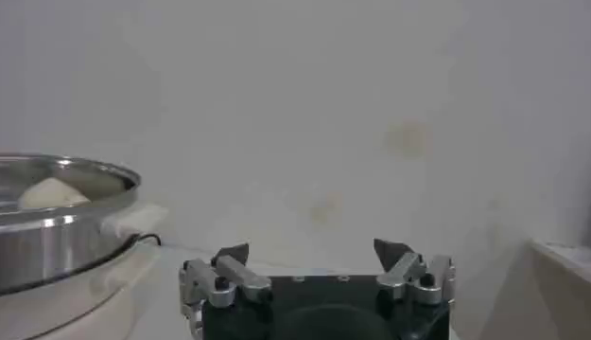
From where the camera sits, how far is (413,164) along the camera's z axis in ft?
2.091

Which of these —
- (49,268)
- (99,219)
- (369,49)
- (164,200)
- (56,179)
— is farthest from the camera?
(164,200)

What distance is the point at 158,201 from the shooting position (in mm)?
705

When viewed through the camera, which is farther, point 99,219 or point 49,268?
point 99,219

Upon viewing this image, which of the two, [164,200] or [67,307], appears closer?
[67,307]

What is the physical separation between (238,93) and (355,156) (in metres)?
0.279

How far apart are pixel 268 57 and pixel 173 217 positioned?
412 mm

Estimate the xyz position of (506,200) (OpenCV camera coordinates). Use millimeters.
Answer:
(439, 63, 629)

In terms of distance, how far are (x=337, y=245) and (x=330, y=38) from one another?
43.4 centimetres

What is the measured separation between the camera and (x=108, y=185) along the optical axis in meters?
0.468

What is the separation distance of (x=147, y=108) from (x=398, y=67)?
53.9 cm

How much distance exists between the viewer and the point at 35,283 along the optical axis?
0.283 m

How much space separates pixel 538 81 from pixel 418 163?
272 mm

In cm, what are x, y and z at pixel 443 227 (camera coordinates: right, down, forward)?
(31.6, 12.3, 65.1)

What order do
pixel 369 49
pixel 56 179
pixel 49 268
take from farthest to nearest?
pixel 369 49 → pixel 56 179 → pixel 49 268

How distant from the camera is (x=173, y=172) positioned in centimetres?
69.3

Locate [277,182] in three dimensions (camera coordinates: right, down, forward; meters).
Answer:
(-0.039, 0.027, 0.674)

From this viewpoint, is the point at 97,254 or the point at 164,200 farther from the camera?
the point at 164,200

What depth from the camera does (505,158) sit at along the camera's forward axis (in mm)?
616

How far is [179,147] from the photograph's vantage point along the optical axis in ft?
2.244

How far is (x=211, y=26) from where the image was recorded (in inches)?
25.05

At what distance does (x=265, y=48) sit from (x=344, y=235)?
0.427 metres

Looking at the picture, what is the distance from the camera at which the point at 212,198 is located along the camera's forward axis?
693mm
